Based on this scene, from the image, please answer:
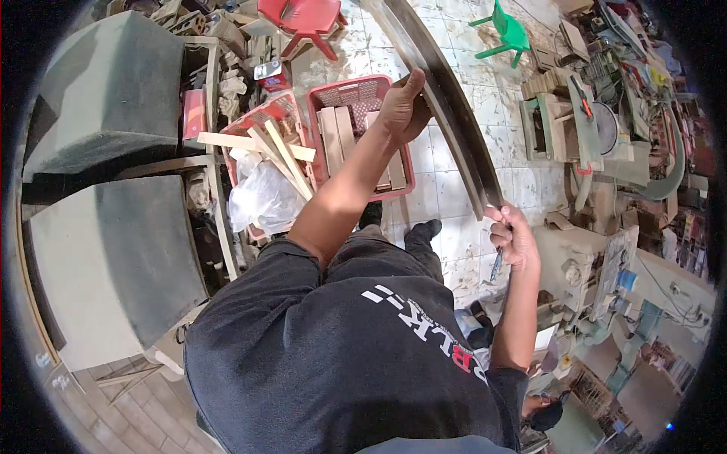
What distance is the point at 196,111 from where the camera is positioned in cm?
64.7

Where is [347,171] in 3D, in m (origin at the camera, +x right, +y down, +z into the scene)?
(-0.031, -0.092, 0.356)

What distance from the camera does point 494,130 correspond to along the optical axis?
1.327 m

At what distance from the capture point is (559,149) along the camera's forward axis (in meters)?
1.048

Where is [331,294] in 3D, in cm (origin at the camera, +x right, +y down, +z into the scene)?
(-3.5, 6.3, 22.6)

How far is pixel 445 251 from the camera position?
1.490 m

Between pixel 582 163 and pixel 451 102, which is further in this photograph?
pixel 582 163

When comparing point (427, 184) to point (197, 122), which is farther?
point (427, 184)

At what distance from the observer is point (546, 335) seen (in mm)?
1074

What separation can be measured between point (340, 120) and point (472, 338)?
1516 millimetres

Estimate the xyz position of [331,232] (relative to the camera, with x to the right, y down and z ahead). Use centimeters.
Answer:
(-5.7, 0.3, 37.0)

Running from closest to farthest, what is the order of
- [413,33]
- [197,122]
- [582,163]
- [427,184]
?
[413,33] < [197,122] < [582,163] < [427,184]

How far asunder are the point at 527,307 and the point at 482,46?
1861 mm

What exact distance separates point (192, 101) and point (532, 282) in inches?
48.66

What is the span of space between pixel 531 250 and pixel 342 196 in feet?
1.190

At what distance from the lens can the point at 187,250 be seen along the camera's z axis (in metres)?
0.599

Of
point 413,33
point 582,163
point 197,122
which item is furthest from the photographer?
point 582,163

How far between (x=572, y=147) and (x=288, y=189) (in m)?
1.681

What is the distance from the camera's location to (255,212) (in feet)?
2.355

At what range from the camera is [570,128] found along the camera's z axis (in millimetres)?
955

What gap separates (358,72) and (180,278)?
1.447 m

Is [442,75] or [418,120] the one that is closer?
[442,75]

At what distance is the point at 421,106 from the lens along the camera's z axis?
333 millimetres
